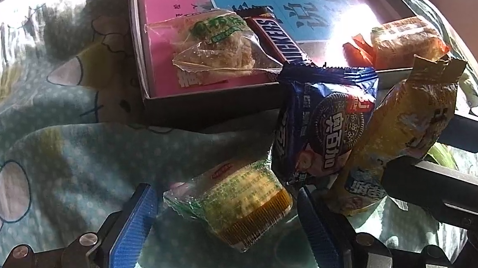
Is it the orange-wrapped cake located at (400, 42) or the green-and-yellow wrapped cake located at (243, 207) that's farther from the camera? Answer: the orange-wrapped cake
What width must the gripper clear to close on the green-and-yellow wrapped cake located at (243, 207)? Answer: 3.6 cm
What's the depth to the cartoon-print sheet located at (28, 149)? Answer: 10.3 cm
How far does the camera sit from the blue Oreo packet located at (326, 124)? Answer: 11.6 cm
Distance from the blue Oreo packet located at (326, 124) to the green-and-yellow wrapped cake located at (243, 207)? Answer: 5.5 cm
